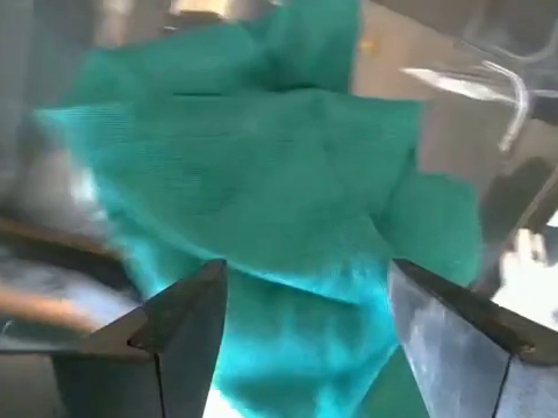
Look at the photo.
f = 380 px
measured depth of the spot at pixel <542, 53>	219 millimeters
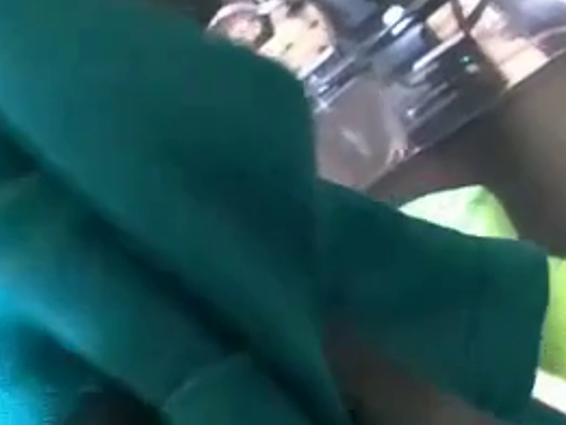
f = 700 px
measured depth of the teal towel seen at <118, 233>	81 millimeters
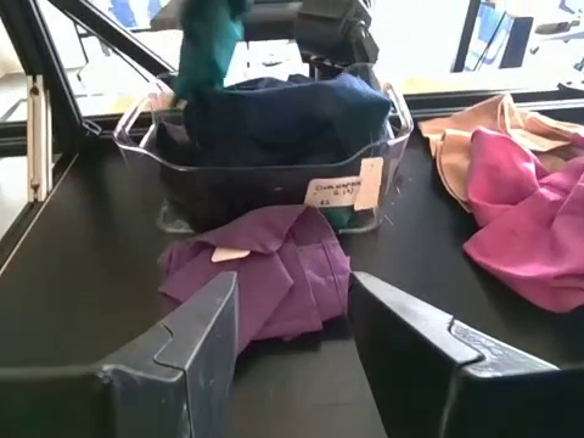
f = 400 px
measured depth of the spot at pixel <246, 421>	248 millimeters
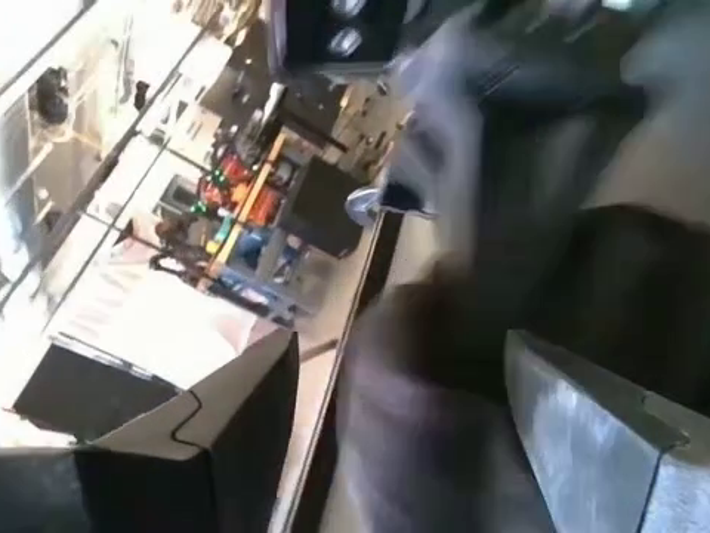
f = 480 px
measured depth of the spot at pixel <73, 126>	4295 millimeters
